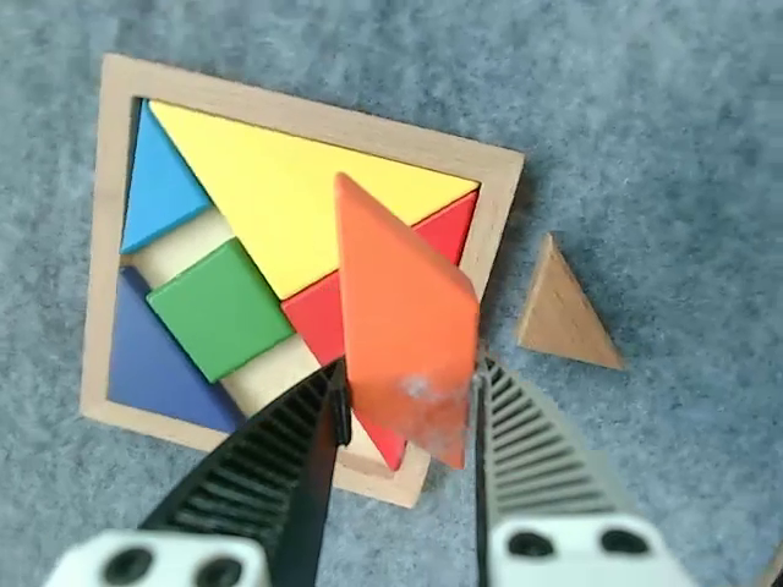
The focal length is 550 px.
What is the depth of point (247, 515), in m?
0.083
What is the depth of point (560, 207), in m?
0.161
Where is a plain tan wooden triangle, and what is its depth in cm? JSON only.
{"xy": [564, 321], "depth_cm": 16.2}
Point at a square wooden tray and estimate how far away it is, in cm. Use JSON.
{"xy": [319, 119], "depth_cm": 15.2}
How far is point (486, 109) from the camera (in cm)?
15.5
